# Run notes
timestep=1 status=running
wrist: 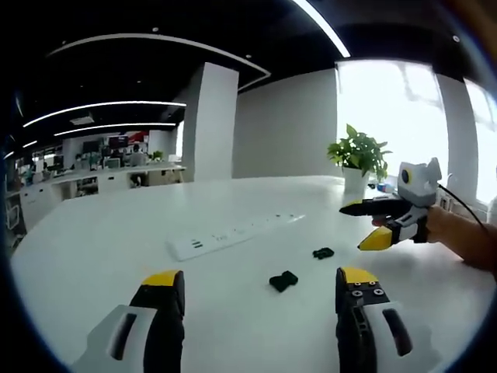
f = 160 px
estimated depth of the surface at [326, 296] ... 0.14 m
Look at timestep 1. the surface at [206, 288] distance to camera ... 0.15 m
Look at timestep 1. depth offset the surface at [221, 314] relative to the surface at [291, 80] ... -2.25 m
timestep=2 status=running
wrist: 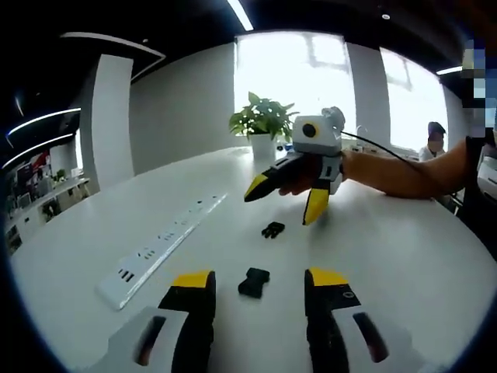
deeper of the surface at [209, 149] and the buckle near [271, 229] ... The surface at [209, 149]
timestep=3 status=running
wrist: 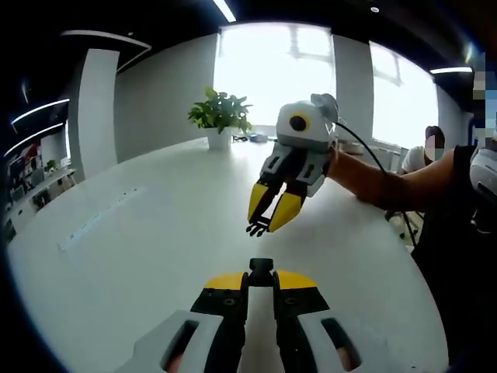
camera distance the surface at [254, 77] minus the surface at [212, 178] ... 1.48 m
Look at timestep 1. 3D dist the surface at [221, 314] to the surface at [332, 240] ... 0.23 m
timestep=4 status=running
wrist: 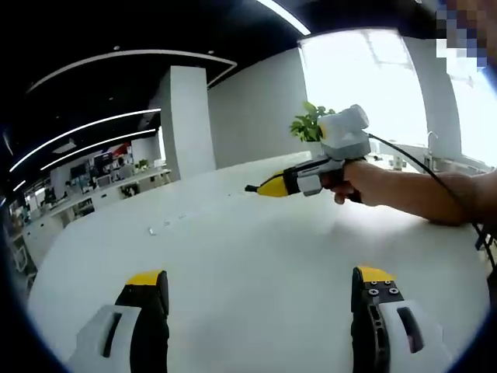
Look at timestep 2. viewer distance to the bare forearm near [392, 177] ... 0.27 m
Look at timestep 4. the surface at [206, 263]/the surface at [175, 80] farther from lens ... The surface at [175, 80]
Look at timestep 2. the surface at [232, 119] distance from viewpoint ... 0.83 m
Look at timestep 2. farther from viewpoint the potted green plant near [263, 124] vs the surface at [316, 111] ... The surface at [316, 111]
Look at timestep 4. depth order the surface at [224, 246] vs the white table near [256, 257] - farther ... The surface at [224, 246]
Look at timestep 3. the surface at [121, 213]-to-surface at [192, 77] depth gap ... 1.62 m
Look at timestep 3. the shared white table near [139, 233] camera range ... 0.21 m
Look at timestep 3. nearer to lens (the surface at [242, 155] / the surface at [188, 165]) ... The surface at [188, 165]
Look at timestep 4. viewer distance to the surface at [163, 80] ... 2.00 m
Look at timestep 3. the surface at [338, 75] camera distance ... 1.61 m
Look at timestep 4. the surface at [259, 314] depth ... 0.12 m
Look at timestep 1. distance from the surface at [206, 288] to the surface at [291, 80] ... 3.17 m
